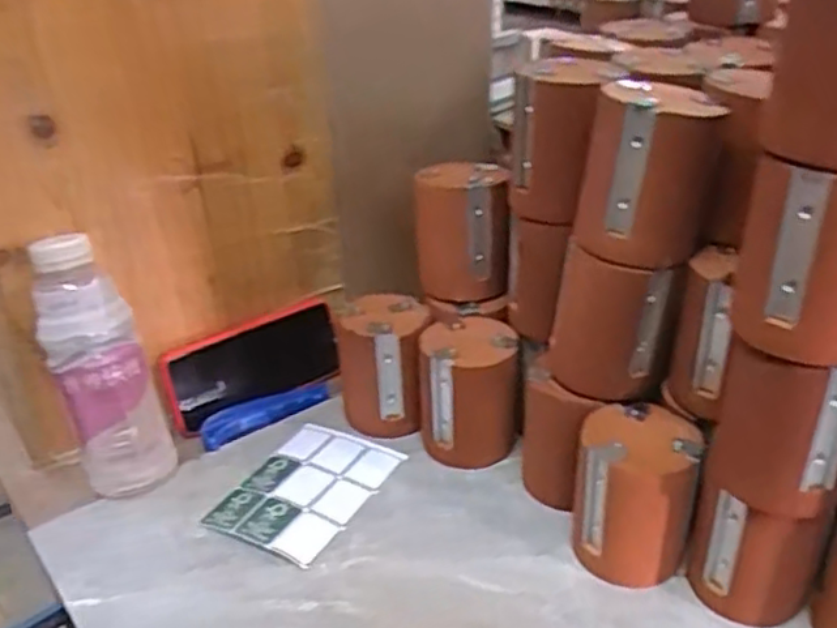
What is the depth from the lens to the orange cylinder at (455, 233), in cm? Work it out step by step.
Edges: (460, 162), (460, 305)
Actual size parallel to the image plane ~ 12.3 cm
Apparent size = 305 - 162 = 143 px
Focal length ~ 800 px
Depth = focal length * actual size / apparent size = 800 * 12.3 / 143 = 68.8 cm
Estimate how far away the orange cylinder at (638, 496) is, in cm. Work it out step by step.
Edges: (638, 403), (638, 588)
Actual size parallel to the image plane ~ 12.7 cm
Apparent size = 588 - 403 = 185 px
Depth = focal length * actual size / apparent size = 800 * 12.7 / 185 = 54.9 cm
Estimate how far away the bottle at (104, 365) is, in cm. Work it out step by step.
Edges: (51, 236), (145, 491)
Actual size parallel to the image plane ~ 20.3 cm
Apparent size = sqrt((145 - 51)**2 + (491 - 236)**2) = 272 px
Depth = focal length * actual size / apparent size = 800 * 20.3 / 272 = 59.7 cm
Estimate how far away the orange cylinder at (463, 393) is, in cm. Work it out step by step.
Edges: (469, 316), (472, 470)
Actual size parallel to the image plane ~ 12.6 cm
Apparent size = sqrt((472 - 469)**2 + (470 - 316)**2) = 154 px
Depth = focal length * actual size / apparent size = 800 * 12.6 / 154 = 65.5 cm
